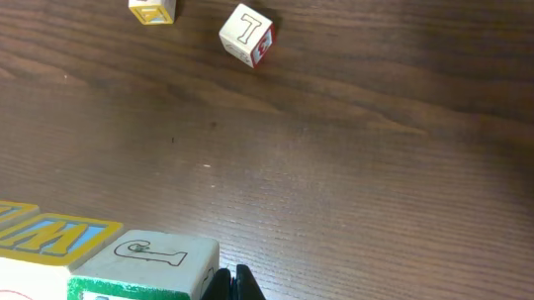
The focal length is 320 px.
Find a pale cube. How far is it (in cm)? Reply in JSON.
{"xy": [245, 34], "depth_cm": 23.7}
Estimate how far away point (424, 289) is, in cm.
22.8
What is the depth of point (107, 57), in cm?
29.5
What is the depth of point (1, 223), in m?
0.089
